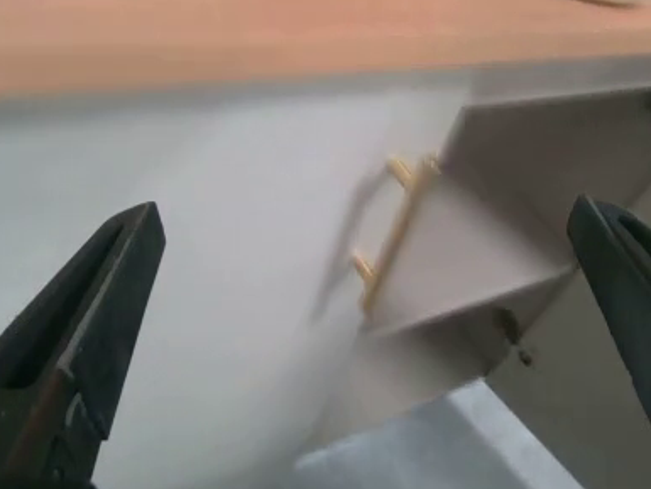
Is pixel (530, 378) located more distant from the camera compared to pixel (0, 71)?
yes
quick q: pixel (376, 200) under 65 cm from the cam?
yes
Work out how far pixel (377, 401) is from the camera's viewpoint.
roughly 83.9 cm
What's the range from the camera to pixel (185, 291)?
roughly 33.7 cm
